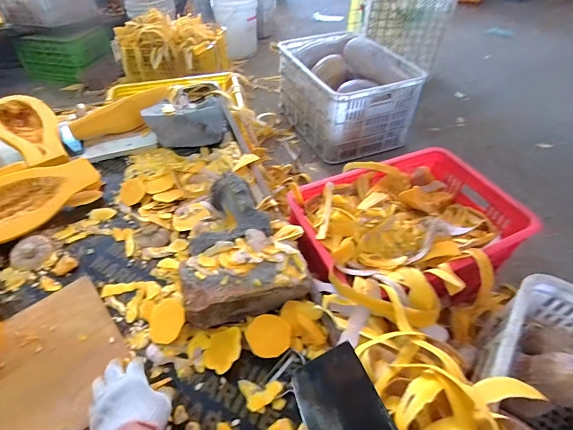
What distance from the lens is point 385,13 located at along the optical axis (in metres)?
1.75

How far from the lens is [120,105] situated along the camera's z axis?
975 millimetres

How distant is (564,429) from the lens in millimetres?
810

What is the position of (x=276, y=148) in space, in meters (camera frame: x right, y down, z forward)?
(-0.052, -0.310, 1.548)

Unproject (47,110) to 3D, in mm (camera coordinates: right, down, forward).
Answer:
(-720, -315, 936)

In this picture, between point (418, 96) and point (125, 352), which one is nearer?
point (125, 352)

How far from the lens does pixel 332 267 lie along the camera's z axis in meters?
0.72

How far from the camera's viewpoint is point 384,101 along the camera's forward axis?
1378mm

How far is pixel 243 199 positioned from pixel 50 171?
52.9cm

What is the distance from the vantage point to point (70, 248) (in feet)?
2.39

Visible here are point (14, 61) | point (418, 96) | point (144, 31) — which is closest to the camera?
point (418, 96)

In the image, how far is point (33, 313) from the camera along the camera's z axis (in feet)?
1.98

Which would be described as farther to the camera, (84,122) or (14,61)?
(14,61)

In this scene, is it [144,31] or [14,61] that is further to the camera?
[14,61]

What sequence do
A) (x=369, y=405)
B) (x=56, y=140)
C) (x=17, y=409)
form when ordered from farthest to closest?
(x=56, y=140), (x=17, y=409), (x=369, y=405)

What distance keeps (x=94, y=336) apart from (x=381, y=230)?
644 millimetres

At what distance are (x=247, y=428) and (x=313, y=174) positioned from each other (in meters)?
0.96

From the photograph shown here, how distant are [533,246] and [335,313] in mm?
1035

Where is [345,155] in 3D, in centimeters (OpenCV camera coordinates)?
(24.4, -25.6, 143.5)

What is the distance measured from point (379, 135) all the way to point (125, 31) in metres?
1.38

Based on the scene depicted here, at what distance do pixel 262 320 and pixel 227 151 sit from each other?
1.777 ft

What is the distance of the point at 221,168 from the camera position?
0.92m

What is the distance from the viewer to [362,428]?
0.33 meters
